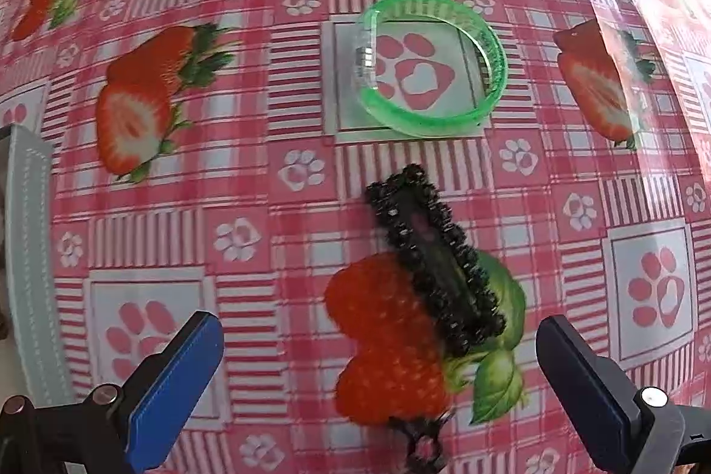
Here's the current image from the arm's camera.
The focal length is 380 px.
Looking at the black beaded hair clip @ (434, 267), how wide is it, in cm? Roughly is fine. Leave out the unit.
3

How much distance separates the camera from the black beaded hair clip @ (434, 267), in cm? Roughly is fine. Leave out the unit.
14

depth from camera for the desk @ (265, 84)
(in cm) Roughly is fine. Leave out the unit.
16

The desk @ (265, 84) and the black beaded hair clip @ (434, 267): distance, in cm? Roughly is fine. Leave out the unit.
11

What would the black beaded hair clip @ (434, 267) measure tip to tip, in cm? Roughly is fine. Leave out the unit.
8

